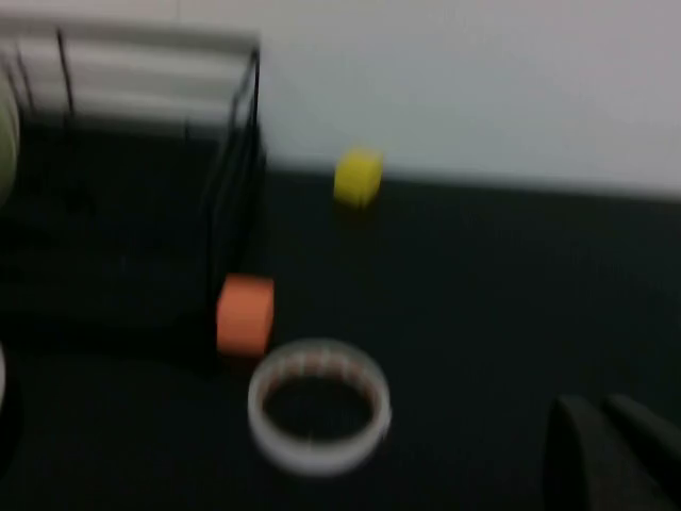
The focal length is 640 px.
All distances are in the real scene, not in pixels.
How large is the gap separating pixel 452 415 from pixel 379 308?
11.4 cm

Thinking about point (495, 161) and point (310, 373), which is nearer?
point (310, 373)

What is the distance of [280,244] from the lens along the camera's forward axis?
58.7cm

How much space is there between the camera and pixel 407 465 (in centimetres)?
43.1

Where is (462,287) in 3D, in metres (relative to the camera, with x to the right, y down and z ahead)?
(0.109, 0.016, 0.567)

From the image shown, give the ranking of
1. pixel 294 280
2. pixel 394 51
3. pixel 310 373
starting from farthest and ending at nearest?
1. pixel 394 51
2. pixel 294 280
3. pixel 310 373

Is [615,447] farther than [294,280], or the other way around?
[294,280]

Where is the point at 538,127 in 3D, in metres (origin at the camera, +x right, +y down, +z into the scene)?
(0.212, -0.151, 0.688)

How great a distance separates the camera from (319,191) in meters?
0.65

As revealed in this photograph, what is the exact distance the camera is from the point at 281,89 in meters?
0.67

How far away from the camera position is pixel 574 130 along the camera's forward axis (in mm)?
689

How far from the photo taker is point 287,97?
673 mm

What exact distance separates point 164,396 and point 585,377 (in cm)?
31.9

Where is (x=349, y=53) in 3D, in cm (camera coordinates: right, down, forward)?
(1.1, -21.3, 63.9)

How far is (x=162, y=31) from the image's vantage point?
2.087 ft

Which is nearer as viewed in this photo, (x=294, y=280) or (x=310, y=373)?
(x=310, y=373)

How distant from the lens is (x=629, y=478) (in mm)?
89

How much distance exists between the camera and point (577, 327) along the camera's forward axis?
1.793 feet

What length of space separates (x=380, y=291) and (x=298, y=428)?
0.16 metres

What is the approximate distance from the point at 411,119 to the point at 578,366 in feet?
1.02

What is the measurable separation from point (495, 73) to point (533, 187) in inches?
5.20

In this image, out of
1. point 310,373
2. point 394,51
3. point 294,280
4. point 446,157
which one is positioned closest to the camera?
point 310,373

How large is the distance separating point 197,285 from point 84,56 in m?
0.32
